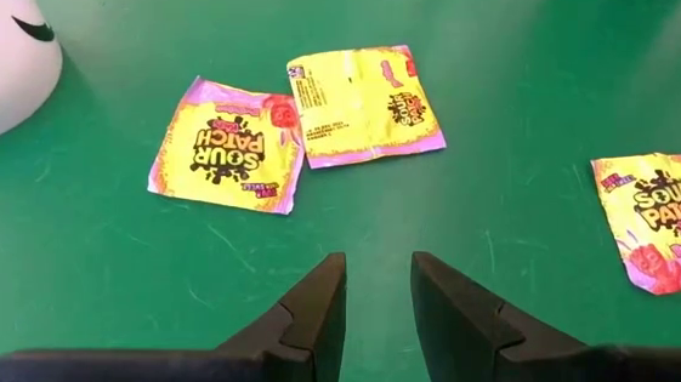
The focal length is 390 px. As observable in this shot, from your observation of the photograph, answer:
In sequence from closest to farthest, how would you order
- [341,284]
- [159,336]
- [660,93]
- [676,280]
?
1. [341,284]
2. [159,336]
3. [676,280]
4. [660,93]

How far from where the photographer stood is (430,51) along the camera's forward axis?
27.5 cm

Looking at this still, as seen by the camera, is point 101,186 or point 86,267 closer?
point 86,267

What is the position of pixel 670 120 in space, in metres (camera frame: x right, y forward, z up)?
(0.222, 0.259, 0.047)

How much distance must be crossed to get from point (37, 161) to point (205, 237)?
10.7 centimetres

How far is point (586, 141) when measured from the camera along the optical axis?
24.7cm

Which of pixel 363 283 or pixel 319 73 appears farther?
pixel 319 73

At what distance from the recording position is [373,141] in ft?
0.76

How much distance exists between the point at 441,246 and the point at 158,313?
0.14 metres

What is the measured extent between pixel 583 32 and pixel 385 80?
0.17 m

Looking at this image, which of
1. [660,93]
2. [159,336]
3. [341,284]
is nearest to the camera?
[341,284]

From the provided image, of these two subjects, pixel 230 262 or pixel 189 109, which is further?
pixel 189 109

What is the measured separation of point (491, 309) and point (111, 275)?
187 mm

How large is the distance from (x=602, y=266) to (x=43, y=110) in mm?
331

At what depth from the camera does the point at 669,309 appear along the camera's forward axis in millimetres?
200

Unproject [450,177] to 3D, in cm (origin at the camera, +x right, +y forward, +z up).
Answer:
(6.5, 22.9, 0.8)

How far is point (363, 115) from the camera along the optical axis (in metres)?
0.24

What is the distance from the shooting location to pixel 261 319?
0.07 meters

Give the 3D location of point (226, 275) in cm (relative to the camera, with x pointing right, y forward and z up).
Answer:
(-5.7, 19.6, -4.2)

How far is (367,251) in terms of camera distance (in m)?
0.21

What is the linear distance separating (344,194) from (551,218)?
0.12m

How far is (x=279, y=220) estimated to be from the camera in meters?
0.21

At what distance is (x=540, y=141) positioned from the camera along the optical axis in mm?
245
